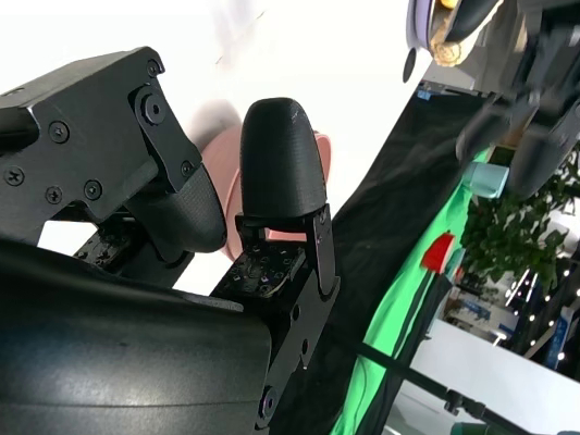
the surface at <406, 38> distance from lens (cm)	65
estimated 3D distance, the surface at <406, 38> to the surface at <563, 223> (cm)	425
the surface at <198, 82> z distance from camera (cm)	31
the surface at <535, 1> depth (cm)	24
